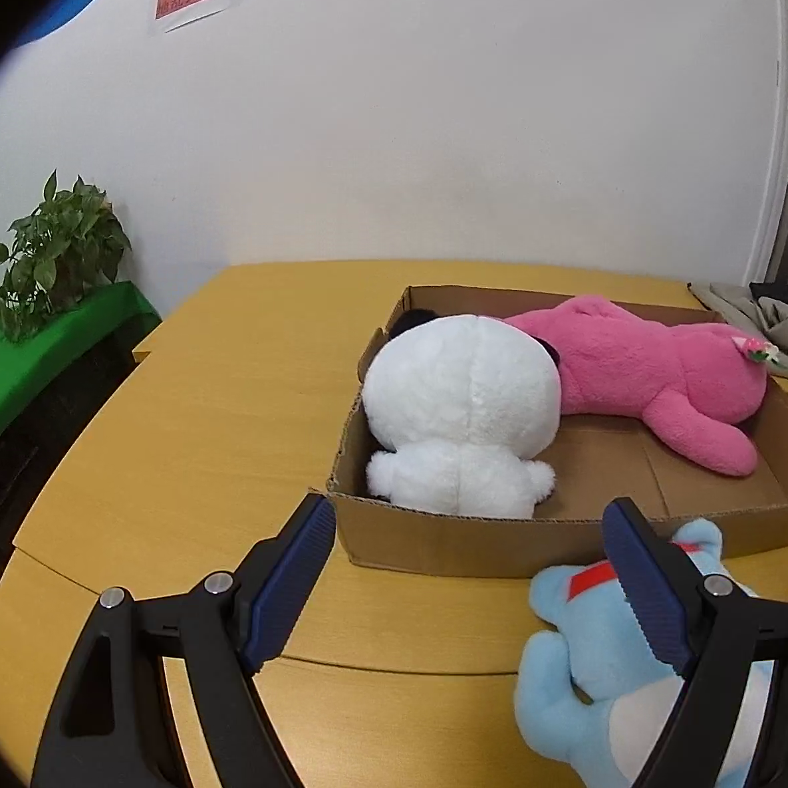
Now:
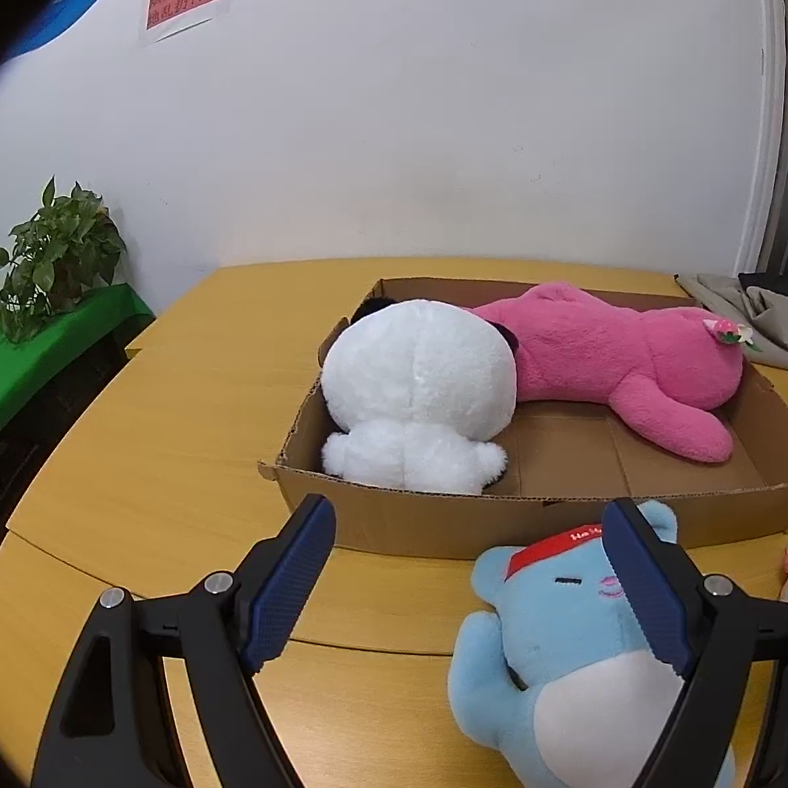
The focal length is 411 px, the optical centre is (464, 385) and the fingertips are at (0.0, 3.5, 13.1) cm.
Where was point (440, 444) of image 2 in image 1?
[497, 466]
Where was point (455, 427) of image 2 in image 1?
[510, 448]
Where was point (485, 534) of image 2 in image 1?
[542, 556]
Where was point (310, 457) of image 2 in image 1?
[356, 479]
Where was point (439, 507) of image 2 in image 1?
[504, 530]
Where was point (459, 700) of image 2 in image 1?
[526, 718]
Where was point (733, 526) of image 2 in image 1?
[758, 538]
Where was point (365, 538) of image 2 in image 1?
[422, 562]
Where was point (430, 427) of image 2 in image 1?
[486, 448]
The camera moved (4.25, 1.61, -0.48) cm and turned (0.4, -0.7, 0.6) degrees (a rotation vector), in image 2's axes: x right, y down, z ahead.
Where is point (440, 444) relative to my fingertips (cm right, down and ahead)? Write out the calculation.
Match in image 1: (497, 466)
Lens distortion: small
With the camera's turn undone = (497, 466) rotated by (-0.4, 0.7, -0.6) degrees = (503, 469)
Parallax in x = 503 - 440 = 63 px
Pixels from centre = 503 - 464 = 39 px
Depth = (focal length * move right - pixels from centre * move ahead) / parallax = (411 * 4.25 - 39 * (-0.48)) / 63 = (1746.75 - (-18.72)) / 63 = 1765.47 / 63 = 28.0 cm
Right of the camera = (x - centre x) * depth / focal length = (440 - 464) * 28.0 / 411 = -1.6 cm
Down from the camera = (y - centre y) * depth / focal length = (444 - 385) * 28.0 / 411 = 4.0 cm
From the fingertips = (right, down, depth) - fingertips = (-1.6, 4.0, 28.0) - (0.0, 3.5, 13.1) = (-1.6, 0.5, 14.9) cm
Is that point where the fingertips would close? no
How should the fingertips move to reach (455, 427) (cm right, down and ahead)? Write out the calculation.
Match in image 1: (510, 448)
Lens distortion: small
With the camera's turn undone = (510, 448) rotated by (-0.4, 0.7, -0.6) degrees = (516, 451)
Parallax in x = 516 - 455 = 61 px
Pixels from centre = 516 - 464 = 52 px
Depth = (focal length * move right - pixels from centre * move ahead) / parallax = (411 * 4.25 - 52 * (-0.48)) / 61 = (1746.75 - (-24.96)) / 61 = 1771.71 / 61 = 29.0 cm
Right of the camera = (x - centre x) * depth / focal length = (455 - 464) * 29.0 / 411 = -0.6 cm
Down from the camera = (y - centre y) * depth / focal length = (427 - 385) * 29.0 / 411 = 3.0 cm
From the fingertips = (right, down, depth) - fingertips = (-0.6, 3.0, 29.0) - (0.0, 3.5, 13.1) = (-0.6, -0.5, 15.9) cm
Is that point where the fingertips would close? no
